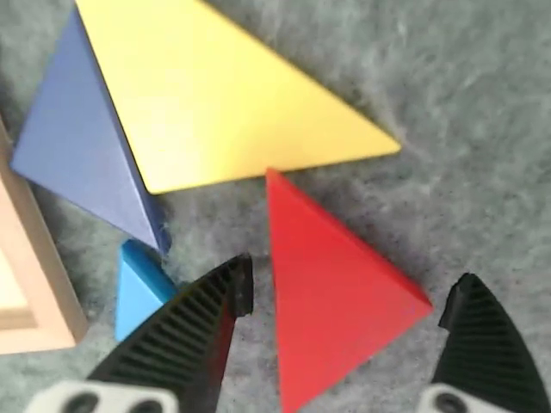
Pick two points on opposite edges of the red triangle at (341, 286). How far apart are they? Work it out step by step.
Actual span ≈ 4.8 cm
Edges: (274, 291), (415, 282)
Span in pixels = √((415 - 274)² + (291 - 282)²) = 141 px
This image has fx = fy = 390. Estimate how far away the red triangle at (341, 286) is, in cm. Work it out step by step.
Depth = focal length · actual span / span in pixels = 390 · 4.8 / 141 = 13.3 cm
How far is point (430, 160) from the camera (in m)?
0.12
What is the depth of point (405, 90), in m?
0.11
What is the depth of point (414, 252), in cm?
12.8
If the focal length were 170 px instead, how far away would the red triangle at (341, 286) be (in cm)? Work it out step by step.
Depth = focal length · actual span / span in pixels = 170 · 4.8 / 141 = 5.8 cm
